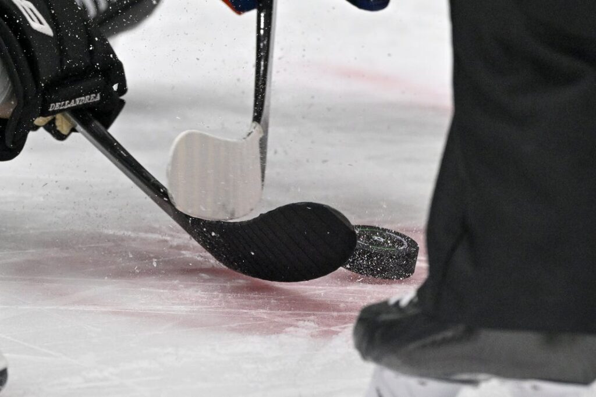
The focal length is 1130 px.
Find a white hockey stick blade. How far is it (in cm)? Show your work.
Pixel: (215, 174)
Opposite edges: (169, 181), (261, 167)
Size in pixels = √((261 - 169)² + (181 - 167)²) = 93 px
True size ≈ 9.5 cm
Distance = focal length · true size / size in pixels = 1130 · 9.5 / 93 = 115.4 cm
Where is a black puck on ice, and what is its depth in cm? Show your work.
Pixel: (382, 254)
Opposite edges: (354, 250), (417, 258)
Size in pixels = √((417 - 354)² + (258 - 250)²) = 64 px
True size ≈ 6.6 cm
Distance = focal length · true size / size in pixels = 1130 · 6.6 / 64 = 116.5 cm
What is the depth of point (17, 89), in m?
1.070
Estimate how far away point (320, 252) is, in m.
1.073
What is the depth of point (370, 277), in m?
1.165
